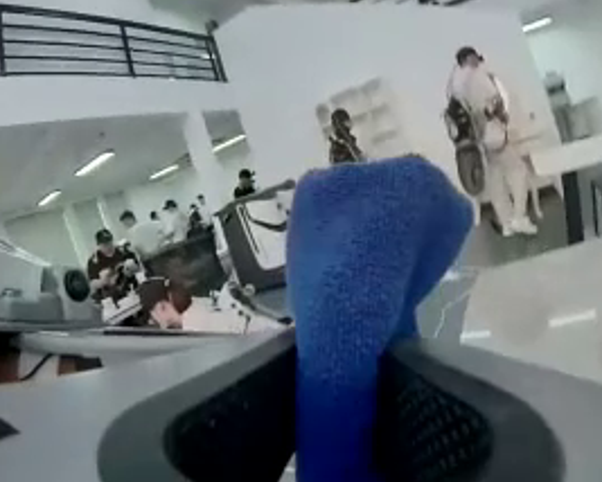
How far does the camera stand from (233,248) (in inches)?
150.72

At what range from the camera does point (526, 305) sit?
635 mm

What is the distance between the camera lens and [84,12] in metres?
3.477

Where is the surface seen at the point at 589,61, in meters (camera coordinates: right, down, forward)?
(4.926, -2.879, 4.055)

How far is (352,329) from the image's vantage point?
0.093 meters

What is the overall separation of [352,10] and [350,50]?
55.6 centimetres

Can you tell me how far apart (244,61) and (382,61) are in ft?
6.917

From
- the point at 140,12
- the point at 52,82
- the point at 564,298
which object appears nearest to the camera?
the point at 564,298

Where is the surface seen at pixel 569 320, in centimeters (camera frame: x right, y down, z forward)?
(48.0, 16.9, 52.1)

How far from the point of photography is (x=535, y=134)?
285.9 centimetres

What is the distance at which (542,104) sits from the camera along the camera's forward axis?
2.883m

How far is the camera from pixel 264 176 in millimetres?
4798

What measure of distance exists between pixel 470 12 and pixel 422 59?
797 millimetres

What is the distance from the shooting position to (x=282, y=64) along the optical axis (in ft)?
13.826

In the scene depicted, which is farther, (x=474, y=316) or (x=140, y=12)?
(x=140, y=12)

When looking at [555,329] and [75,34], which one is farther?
[75,34]

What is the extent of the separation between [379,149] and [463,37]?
163.7cm
